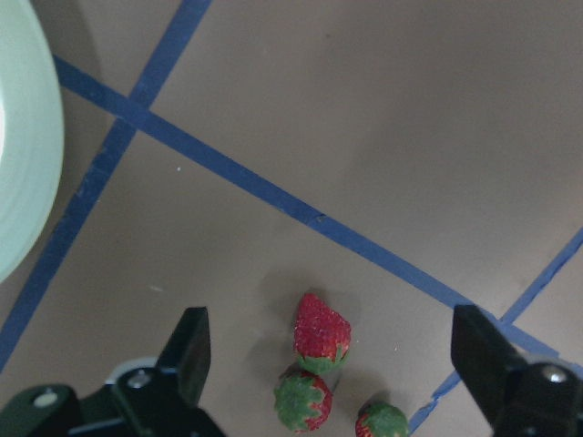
[request] Report fingertip-to-plate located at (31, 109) range. A rough figure will do.
[reply] 14 cm.
[request] How much does the wrist need to advance for the fingertips to be even with the small red strawberry located at (381, 419)? A rough figure will do.
[reply] 7 cm.
[request] Need to align with the small red strawberry located at (381, 419): what's my horizontal and vertical correction? A rough figure will do.
[reply] Right: 4 cm, down: 10 cm.
